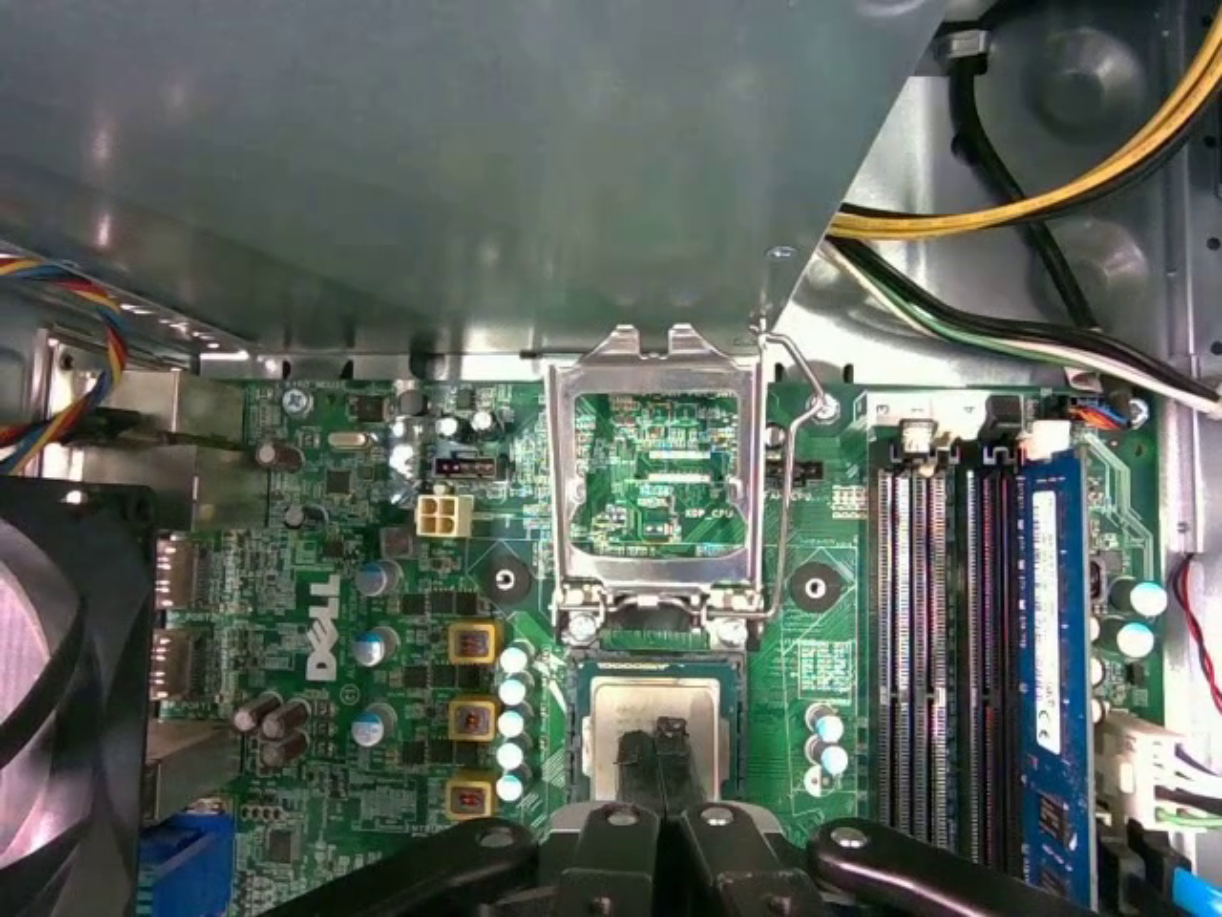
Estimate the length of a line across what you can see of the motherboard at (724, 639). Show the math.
Physical size ≈ 23.2 cm
Opposite edges: (183, 648), (1159, 633)
Apparent size = √((1159 − 183)² + (648 − 633)²) = 976 px
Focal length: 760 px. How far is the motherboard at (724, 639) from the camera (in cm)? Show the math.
Depth = focal length × physical size / apparent size = 760 × 23.2 / 976 = 18.1 cm
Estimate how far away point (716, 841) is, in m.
0.102
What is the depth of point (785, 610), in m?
0.181
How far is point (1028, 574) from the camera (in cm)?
16.5
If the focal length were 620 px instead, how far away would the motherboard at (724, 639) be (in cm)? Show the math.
Depth = focal length × physical size / apparent size = 620 × 23.2 / 976 = 14.7 cm
